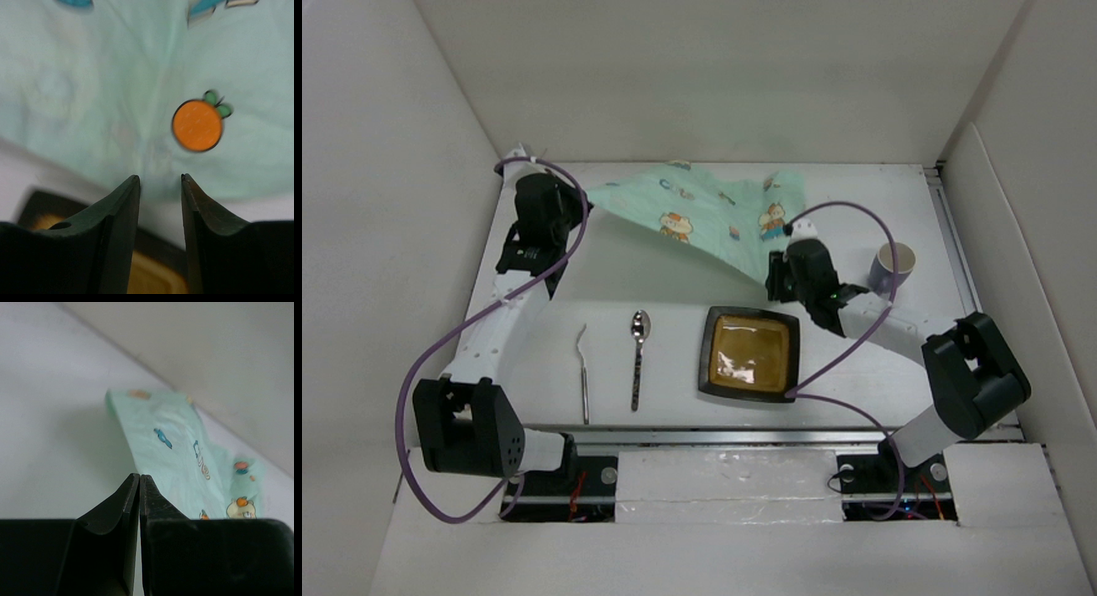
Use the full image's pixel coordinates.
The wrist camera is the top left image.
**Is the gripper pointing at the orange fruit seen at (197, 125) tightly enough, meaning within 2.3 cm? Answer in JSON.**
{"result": false}

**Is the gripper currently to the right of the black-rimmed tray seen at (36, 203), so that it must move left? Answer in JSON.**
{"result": true}

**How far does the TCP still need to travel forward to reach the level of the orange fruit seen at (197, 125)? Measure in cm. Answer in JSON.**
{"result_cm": 7.3}

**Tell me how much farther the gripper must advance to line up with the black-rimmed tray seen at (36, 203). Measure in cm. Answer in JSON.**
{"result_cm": 1.9}

